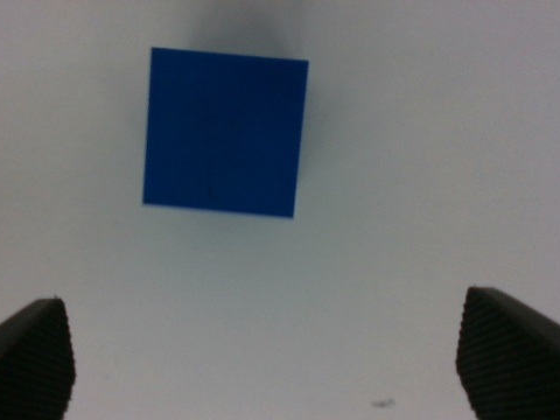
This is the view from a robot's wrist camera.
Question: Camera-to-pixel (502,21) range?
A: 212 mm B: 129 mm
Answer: A

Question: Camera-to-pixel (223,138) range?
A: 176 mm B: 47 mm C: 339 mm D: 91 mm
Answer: A

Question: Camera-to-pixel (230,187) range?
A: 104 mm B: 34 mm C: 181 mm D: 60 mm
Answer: C

